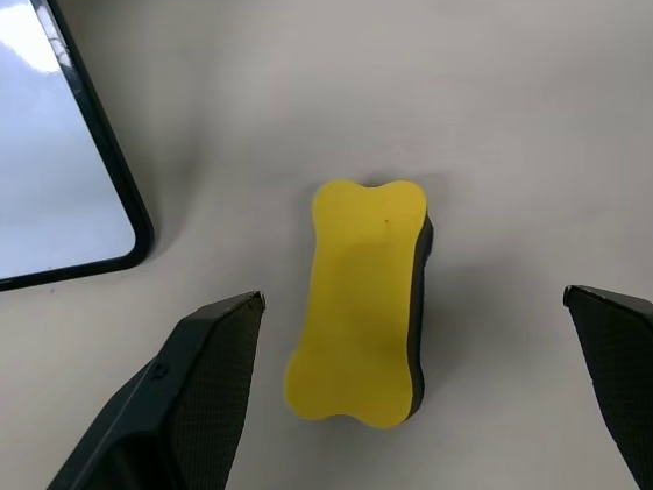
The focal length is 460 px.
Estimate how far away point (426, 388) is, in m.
0.140
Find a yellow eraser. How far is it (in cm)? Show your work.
Pixel: (353, 366)
Edge pixels: (352, 415), (365, 187)
Size in pixels = √((365 − 352)² + (415 − 187)²) = 228 px
Actual size ≈ 6.8 cm
Distance from the camera = focal length × actual size / size in pixels = 460 × 6.8 / 228 = 13.7 cm
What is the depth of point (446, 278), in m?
0.150
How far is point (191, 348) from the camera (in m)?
0.071
